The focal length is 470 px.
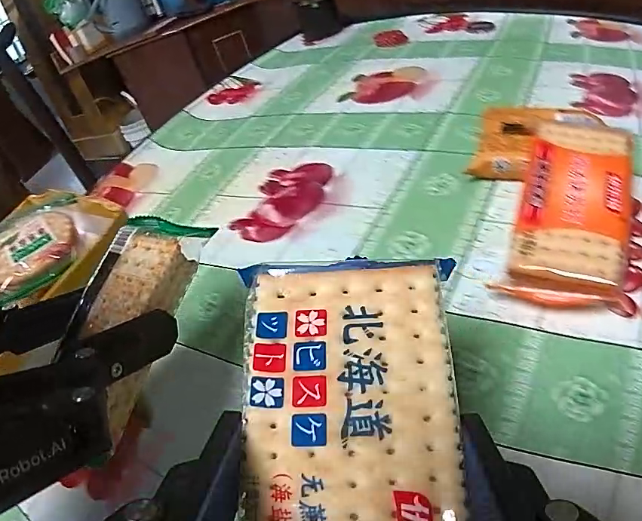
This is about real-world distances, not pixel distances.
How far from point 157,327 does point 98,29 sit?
73.71 inches

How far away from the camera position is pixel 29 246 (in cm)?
27.7

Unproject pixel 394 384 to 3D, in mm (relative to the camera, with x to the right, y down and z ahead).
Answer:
(18, 31, 111)

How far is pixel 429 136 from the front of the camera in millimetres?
330

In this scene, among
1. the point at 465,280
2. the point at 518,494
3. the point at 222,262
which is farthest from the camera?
the point at 222,262

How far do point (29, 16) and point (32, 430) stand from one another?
2312mm

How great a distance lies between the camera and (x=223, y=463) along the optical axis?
90mm

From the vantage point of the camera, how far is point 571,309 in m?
0.190

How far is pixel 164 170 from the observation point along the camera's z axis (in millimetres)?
426

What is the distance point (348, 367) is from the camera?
11.6 cm

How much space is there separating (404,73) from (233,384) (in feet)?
1.158

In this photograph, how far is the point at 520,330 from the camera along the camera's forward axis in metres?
0.191

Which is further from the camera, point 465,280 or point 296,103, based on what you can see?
point 296,103

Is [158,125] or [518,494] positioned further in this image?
[158,125]

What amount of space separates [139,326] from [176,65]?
1516mm

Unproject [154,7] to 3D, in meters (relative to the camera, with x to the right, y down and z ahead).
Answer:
(-0.649, -0.983, 1.521)

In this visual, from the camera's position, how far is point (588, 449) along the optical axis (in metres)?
0.143
